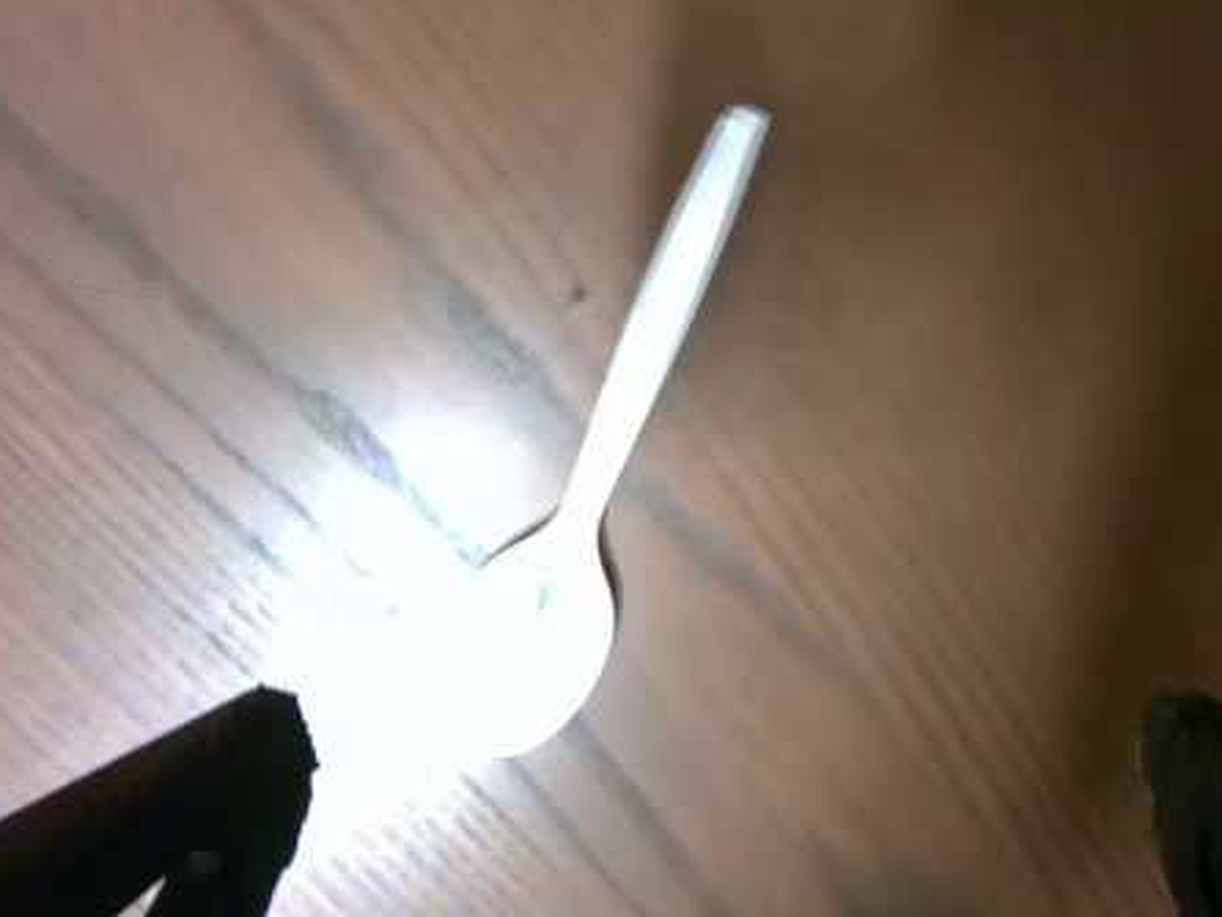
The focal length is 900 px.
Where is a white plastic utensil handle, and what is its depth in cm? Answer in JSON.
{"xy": [707, 204], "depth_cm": 20.1}
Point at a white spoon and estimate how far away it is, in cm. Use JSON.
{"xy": [550, 572], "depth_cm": 21.7}
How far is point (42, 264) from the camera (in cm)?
19.5
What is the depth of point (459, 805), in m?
0.232
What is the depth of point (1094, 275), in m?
0.211
